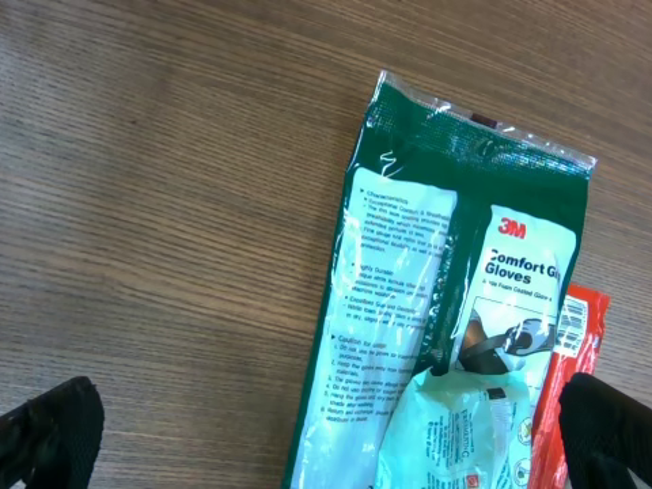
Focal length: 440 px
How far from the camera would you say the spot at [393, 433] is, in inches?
7.4
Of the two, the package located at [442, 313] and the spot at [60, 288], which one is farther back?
package located at [442, 313]
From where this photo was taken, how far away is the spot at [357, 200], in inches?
7.9
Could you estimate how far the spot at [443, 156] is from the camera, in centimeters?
21.2
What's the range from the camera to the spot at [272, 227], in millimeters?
203
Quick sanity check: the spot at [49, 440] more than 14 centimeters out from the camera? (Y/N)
N.
